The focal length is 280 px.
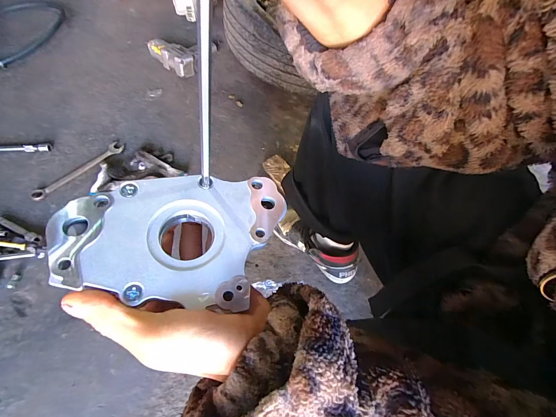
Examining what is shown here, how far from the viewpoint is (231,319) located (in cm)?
17.8

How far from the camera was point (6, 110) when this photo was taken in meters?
0.855

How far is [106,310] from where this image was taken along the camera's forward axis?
16.6cm

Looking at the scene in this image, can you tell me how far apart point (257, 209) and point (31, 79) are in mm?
1128

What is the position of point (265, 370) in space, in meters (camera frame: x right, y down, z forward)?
(-0.007, 0.092, 0.161)

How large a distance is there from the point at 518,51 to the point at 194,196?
24.8 centimetres

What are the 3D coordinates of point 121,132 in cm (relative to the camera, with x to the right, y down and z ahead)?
(-46.9, -22.8, 84.5)

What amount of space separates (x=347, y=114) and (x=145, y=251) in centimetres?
24.9

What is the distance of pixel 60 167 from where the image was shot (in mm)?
766

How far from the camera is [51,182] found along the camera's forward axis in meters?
0.743

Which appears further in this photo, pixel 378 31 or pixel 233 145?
pixel 233 145

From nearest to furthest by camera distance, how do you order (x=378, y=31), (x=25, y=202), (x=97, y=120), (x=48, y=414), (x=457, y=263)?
(x=378, y=31), (x=457, y=263), (x=48, y=414), (x=25, y=202), (x=97, y=120)

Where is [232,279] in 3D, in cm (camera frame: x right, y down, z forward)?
(-3.1, 4.9, 19.4)

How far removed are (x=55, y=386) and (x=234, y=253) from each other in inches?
23.34

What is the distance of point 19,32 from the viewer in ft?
3.397

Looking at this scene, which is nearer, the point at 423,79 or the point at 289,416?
the point at 289,416

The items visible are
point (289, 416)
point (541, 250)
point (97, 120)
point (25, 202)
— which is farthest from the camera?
point (97, 120)

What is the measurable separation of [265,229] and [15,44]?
1.359 m

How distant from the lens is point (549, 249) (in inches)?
7.50

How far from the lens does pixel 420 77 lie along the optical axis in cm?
22.3

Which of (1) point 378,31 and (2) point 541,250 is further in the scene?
(2) point 541,250

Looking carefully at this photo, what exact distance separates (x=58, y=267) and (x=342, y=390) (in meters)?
0.180

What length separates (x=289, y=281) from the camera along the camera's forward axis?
67.3cm
